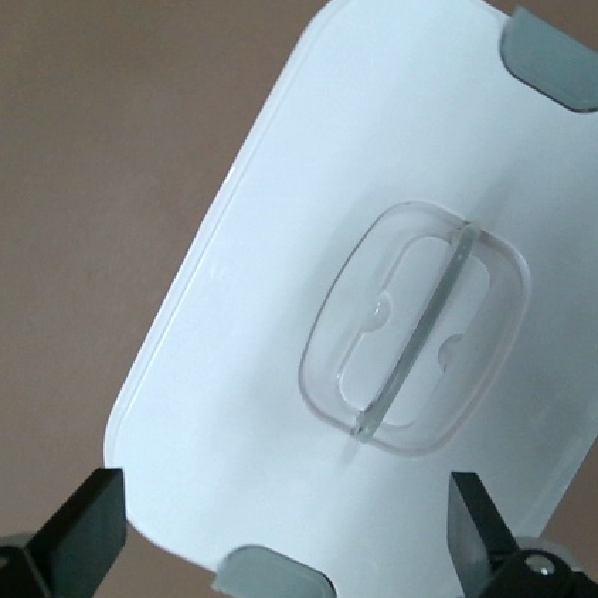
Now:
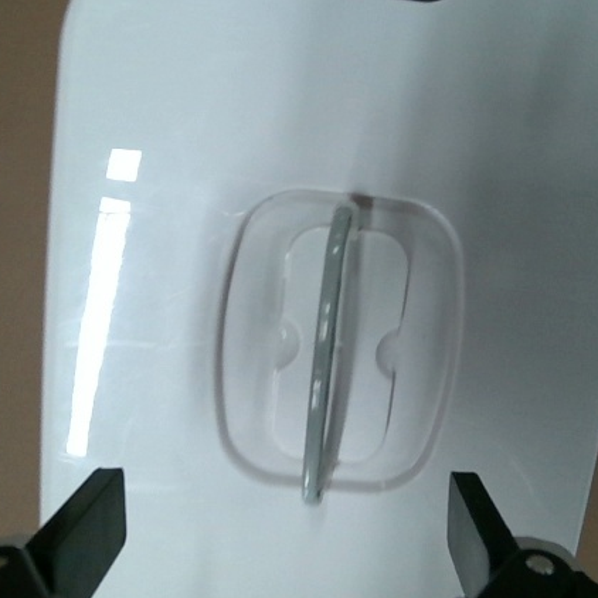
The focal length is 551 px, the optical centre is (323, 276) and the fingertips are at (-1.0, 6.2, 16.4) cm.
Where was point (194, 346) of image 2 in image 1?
[308, 289]
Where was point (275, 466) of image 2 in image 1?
[327, 408]
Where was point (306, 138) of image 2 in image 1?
[453, 170]
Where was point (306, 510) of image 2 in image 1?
[340, 452]
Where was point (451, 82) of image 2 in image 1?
[568, 174]
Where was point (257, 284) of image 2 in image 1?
[372, 260]
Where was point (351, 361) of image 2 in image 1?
[419, 348]
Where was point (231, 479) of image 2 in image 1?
[292, 405]
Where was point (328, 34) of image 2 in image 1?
[497, 105]
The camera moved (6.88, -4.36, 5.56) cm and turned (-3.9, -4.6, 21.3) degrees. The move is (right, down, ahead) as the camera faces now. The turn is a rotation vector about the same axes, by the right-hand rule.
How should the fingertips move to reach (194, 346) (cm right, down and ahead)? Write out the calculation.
Match in image 1: (308, 289)
Lens distortion: small
Without the rotation = (308, 289) rotated by (3.9, 4.6, -21.3) degrees = (350, 249)
Parallax in x = 350 - 194 = 156 px
Pixels from centre = 350 - 323 = 27 px
Depth = (focal length · move right - pixels from centre · move ahead) / parallax = (551 · 6.88 - 27 · 5.56) / 156 = (3790.88 - 150.12) / 156 = 3640.76 / 156 = 23.3 cm
Right of the camera = (x - centre x) · depth / focal length = (194 - 323) · 23.3 / 551 = -5.5 cm
Down from the camera = (y - centre y) · depth / focal length = (346 - 276) · 23.3 / 551 = 3.0 cm
From the fingertips = (right, down, depth) - fingertips = (-5.5, 3.0, 23.3) - (-1.0, 6.2, 16.4) = (-4.5, -3.2, 6.9) cm
Between the fingers? no
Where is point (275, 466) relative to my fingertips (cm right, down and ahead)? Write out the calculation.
Match in image 1: (327, 408)
Lens distortion: small
Without the rotation = (327, 408) rotated by (3.9, 4.6, -21.3) degrees = (411, 352)
Parallax in x = 411 - 275 = 136 px
Pixels from centre = 411 - 323 = 88 px
Depth = (focal length · move right - pixels from centre · move ahead) / parallax = (551 · 6.88 - 88 · 5.56) / 136 = (3790.88 - 489.28) / 136 = 3301.6 / 136 = 24.3 cm
Right of the camera = (x - centre x) · depth / focal length = (275 - 323) · 24.3 / 551 = -2.1 cm
Down from the camera = (y - centre y) · depth / focal length = (466 - 276) · 24.3 / 551 = 8.4 cm
From the fingertips = (right, down, depth) - fingertips = (-2.1, 8.4, 24.3) - (-1.0, 6.2, 16.4) = (-1.1, 2.2, 7.9) cm
Between the fingers? no
